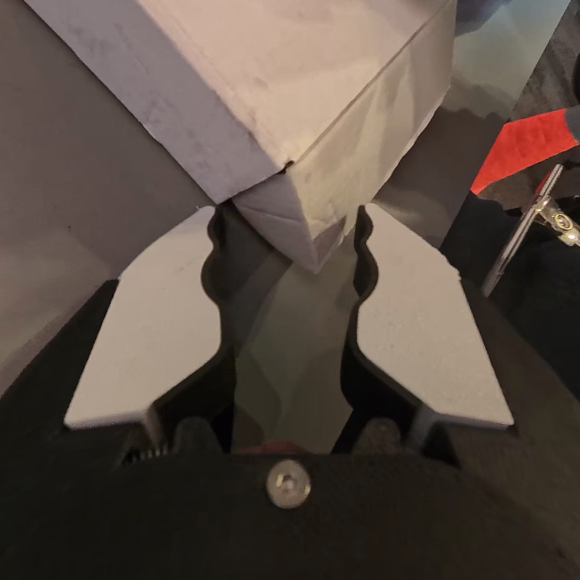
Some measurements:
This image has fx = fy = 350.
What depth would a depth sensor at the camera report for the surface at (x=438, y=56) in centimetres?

15.7 cm

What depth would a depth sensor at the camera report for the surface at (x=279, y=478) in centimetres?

5.6 cm

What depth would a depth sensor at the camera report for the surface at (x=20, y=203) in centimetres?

10.9 cm

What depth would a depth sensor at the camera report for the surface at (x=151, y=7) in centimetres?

7.8 cm

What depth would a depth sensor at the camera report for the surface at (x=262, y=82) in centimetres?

9.5 cm

